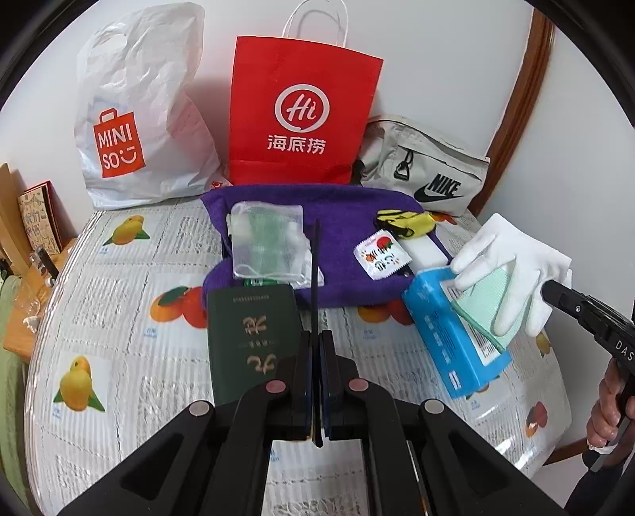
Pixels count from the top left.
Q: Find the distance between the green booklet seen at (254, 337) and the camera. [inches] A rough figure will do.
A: 7
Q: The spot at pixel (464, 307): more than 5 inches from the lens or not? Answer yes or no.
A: Yes
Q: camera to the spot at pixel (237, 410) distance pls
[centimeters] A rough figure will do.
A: 7
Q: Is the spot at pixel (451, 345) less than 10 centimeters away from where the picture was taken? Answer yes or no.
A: No
